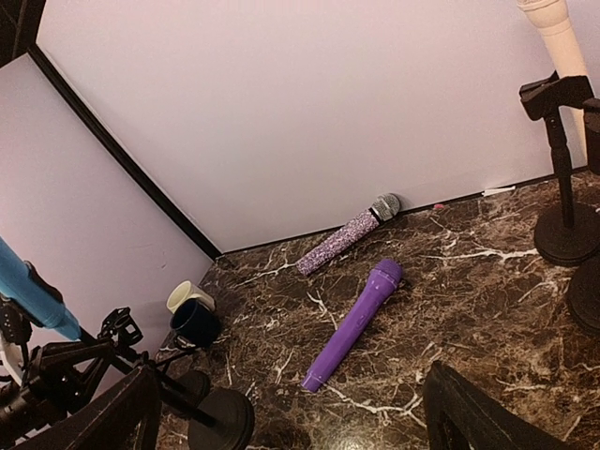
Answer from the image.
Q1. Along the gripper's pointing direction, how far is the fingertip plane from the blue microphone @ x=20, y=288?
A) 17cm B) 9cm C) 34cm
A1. B

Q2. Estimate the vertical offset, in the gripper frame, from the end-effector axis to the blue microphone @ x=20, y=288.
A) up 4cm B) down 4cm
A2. B

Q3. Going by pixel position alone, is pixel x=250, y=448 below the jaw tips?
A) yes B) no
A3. A

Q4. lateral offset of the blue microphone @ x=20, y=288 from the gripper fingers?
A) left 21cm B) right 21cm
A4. A

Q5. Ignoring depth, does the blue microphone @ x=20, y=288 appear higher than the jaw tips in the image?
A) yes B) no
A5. A

